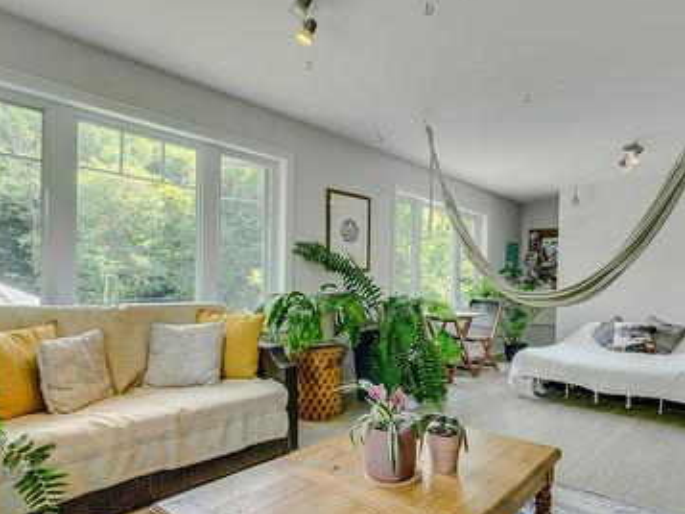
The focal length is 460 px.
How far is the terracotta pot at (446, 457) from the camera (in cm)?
154.2
